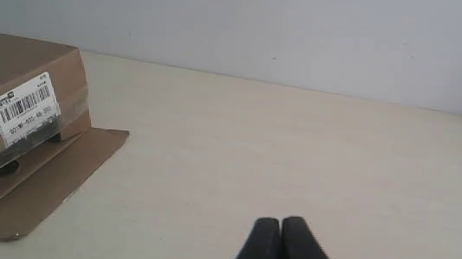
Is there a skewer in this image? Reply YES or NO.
NO
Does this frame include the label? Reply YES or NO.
YES
